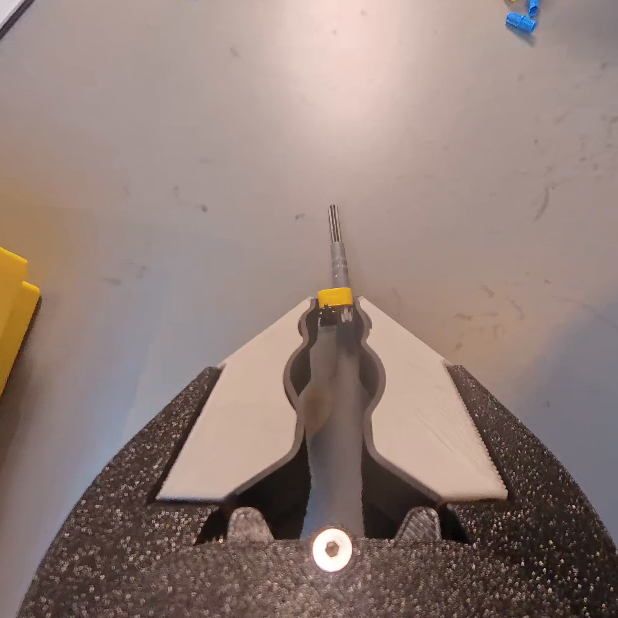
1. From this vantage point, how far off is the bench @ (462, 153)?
17.0 centimetres
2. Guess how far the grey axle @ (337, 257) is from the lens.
16.0 centimetres
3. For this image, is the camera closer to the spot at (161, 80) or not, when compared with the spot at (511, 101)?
nope
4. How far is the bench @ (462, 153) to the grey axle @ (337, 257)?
8.5 centimetres
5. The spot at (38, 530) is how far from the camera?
15.6 centimetres
